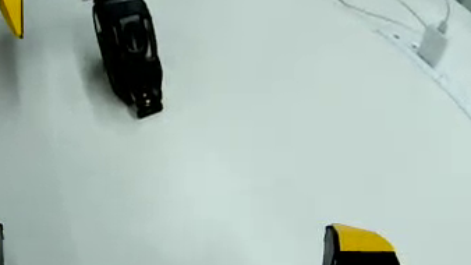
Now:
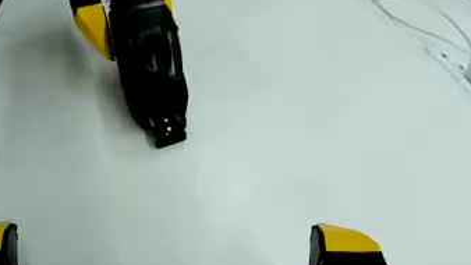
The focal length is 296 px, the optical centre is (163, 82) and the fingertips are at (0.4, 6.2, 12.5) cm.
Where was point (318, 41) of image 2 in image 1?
[276, 26]
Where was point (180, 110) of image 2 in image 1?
[156, 85]
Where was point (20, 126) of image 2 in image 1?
[13, 113]
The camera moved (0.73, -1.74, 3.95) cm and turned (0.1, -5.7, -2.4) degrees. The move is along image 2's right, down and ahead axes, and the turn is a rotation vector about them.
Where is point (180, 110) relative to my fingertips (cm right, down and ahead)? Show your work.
Match in image 1: (156, 85)
Lens distortion: small
With the camera's turn undone = (156, 85) rotated by (-0.1, 5.7, 2.4) degrees = (185, 86)
Disparity in y = 86 − 110 = -24 px
Pixels from centre = 86 − 82 = 4 px
Depth = (focal length × move down − pixels from centre × move ahead) / disparity = (296 × (-1.74) − 4 × 3.95) / (-24) = (-515.04 − 15.8) / (-24) = -530.84 / (-24) = 22.1 cm
Right of the camera = (x − centre x) × depth / focal length = (180 − 163) × 22.1 / 296 = 1.3 cm
Down from the camera = (y − centre y) × depth / focal length = (110 − 82) × 22.1 / 296 = 2.1 cm
Offset = (right, down, depth) − fingertips = (1.3, 2.1, 22.1) − (0.4, 6.2, 12.5) = (0.9, -4.1, 9.6) cm
If I closed now, would that point be between the fingertips? no
